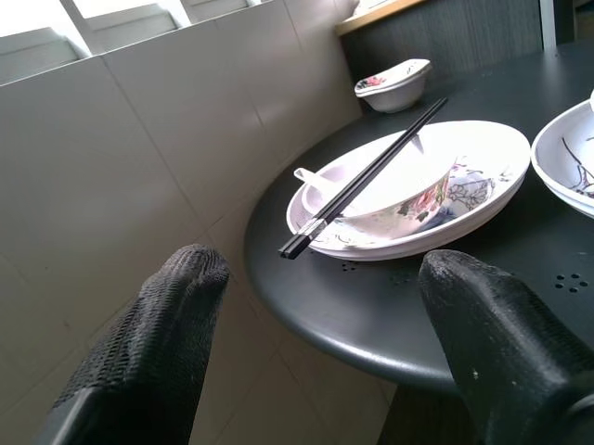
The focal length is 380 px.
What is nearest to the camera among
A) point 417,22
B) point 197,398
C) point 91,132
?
point 197,398

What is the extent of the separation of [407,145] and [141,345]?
33.6cm

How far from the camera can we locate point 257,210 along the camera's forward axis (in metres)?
0.530

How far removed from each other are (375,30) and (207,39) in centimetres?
41.5

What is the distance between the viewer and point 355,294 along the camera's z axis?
0.972 ft

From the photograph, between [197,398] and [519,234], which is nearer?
[197,398]

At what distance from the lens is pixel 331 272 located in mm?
333

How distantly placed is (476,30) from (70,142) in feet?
2.279

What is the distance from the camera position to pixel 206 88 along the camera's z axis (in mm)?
519

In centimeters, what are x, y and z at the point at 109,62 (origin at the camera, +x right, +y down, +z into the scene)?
(-20.7, -17.8, 41.3)

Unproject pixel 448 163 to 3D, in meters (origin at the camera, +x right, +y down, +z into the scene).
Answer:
(0.114, -0.046, 0.283)

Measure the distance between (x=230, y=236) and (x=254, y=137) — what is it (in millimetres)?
165

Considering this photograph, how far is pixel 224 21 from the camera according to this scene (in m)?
0.557

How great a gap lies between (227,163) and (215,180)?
0.035 meters

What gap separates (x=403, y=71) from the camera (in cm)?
70.8

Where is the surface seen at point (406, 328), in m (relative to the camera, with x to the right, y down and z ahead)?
(0.071, 0.068, 0.245)

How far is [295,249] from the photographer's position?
0.837 ft

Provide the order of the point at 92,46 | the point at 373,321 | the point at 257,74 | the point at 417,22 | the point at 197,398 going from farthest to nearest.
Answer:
the point at 417,22 > the point at 257,74 > the point at 92,46 > the point at 373,321 > the point at 197,398

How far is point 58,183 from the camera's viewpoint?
0.365 metres

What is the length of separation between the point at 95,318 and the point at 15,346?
68 millimetres

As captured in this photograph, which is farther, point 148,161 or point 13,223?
point 148,161

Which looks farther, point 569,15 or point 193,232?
point 569,15

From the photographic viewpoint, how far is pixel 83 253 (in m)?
0.379
